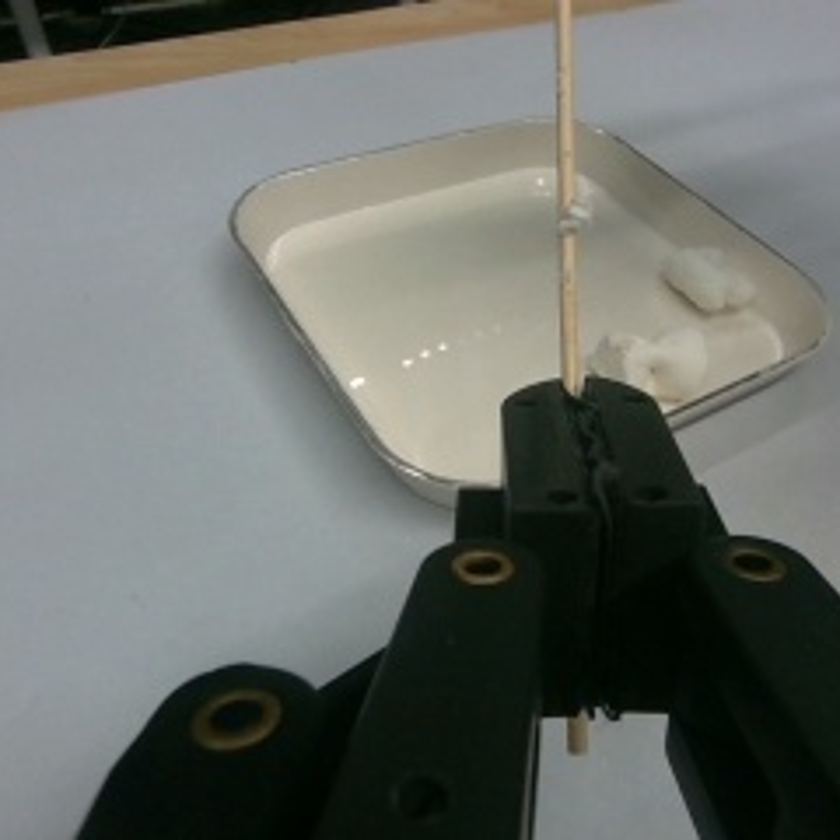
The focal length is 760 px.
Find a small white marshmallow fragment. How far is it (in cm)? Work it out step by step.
Location: (698, 271)
Edge pixels: (679, 252), (734, 307)
Span in the image = √((734 − 679)² + (307 − 252)²) = 78 px
Physical span ≈ 2.6 cm
Depth = focal length × physical span / span in the image = 760 × 2.6 / 78 = 25.3 cm
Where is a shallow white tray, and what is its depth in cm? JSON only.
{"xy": [400, 236], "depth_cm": 26.8}
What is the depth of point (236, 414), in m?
0.210
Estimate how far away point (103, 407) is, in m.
0.208
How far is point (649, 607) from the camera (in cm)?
8.0
